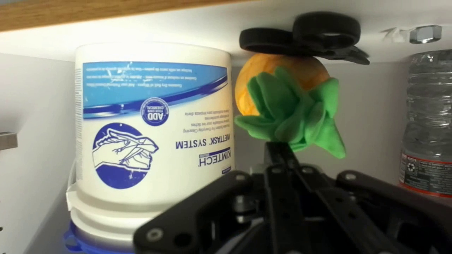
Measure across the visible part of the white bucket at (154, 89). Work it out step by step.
Real span ≈ 14.6 cm
Edge pixels: (76, 132), (233, 143)
Span in pixels = √((233 − 76)² + (143 − 132)²) = 157 px
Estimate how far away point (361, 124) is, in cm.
36.5
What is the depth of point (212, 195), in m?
0.106
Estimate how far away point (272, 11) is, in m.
0.132
